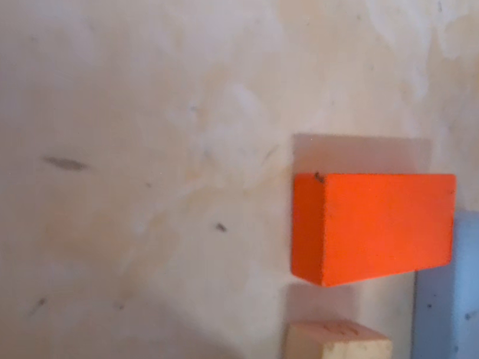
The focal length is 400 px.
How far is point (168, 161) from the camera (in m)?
0.08
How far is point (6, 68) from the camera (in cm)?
6.6
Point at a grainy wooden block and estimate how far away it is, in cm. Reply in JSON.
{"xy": [335, 356], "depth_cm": 9.2}
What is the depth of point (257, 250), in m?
0.10
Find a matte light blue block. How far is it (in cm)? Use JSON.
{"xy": [461, 292], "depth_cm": 11.7}
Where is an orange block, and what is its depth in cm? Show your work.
Location: (370, 223)
Opposite edges: (373, 277), (374, 174)
Size in pixels = √((374 − 373)² + (277 − 174)²) = 103 px
Physical size ≈ 2.4 cm
Depth = focal length × physical size / size in pixels = 400 × 2.4 / 103 = 9.3 cm
